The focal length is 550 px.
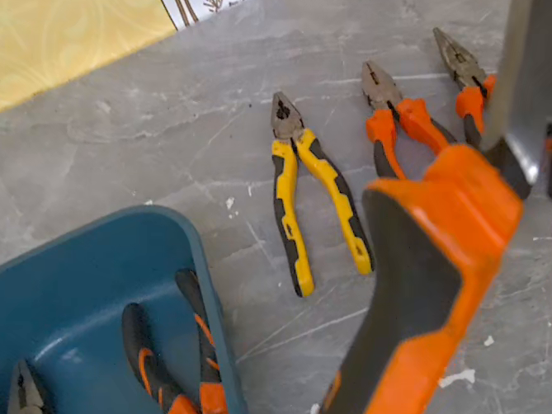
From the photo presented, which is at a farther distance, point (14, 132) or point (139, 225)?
point (14, 132)

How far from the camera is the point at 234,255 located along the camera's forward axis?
37.0cm

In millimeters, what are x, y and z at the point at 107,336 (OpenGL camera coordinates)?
(-108, -79, -358)

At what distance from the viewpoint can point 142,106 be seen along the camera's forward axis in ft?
1.71

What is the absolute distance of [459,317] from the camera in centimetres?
6.7

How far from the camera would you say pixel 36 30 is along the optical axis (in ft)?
1.94

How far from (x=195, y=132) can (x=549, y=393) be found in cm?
32.3

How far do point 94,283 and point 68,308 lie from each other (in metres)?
0.02

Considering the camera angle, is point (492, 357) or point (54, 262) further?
point (54, 262)

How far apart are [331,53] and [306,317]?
0.24 m

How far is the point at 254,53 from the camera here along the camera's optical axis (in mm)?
518

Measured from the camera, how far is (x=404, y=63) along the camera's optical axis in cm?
44.3

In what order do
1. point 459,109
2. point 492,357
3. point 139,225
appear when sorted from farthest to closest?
point 459,109 → point 139,225 → point 492,357

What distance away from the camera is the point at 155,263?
35.6 cm

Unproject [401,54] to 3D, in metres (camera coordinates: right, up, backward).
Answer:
(0.102, 0.114, -0.451)

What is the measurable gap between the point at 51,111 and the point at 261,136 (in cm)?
24.5

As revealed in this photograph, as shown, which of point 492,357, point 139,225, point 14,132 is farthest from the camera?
point 14,132

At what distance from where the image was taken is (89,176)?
1.563 feet

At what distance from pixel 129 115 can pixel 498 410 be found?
39.0 centimetres

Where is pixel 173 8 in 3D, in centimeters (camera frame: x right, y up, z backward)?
(-10.7, 19.6, -61.1)

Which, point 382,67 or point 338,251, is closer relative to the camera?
point 338,251

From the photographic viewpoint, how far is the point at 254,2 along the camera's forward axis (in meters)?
0.57

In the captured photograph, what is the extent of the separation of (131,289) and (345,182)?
0.509 feet
